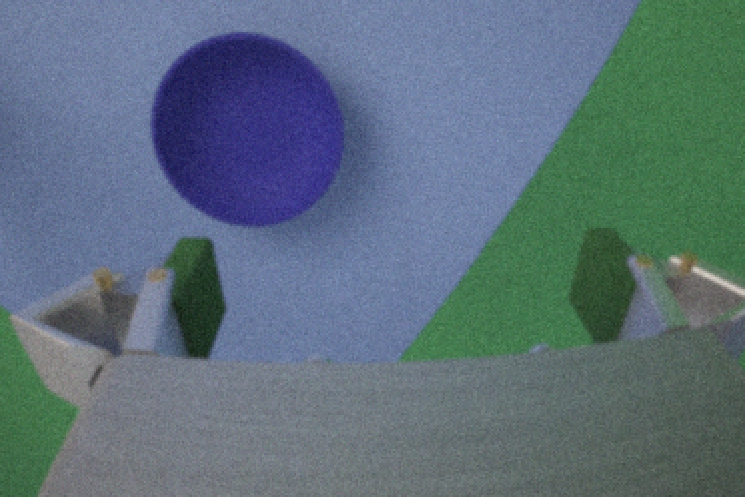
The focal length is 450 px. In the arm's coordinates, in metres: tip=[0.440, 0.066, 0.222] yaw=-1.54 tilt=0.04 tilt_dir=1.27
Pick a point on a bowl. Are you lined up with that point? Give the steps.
Bowl: pixel (247, 129)
Going straight down, the gripper lands at: (390, 131)
Error right in the picture: about -0.076 m
Error up in the picture: about 0.003 m
Picture right, in the arm's axes = (cos(yaw), sin(yaw)) = (cos(-1.54), sin(-1.54)) = (0.031, -1.000)
Picture up, in the arm's axes = (-sin(yaw), cos(yaw)) = (1.000, 0.031)
Move = error right * picture right + error up * picture up = -0.076 * (0.031, -1.000) + 0.003 * (1.000, 0.031) = (0.001, 0.076) m
Goal = tip + move = (0.440, 0.066) + (0.001, 0.076) = (0.441, 0.142) m
Distance to move = sqrt(0.001^2 + 0.076^2) = 0.076 m
Lined up (within 0.02 m)? 0.076 >= 0.02, so no
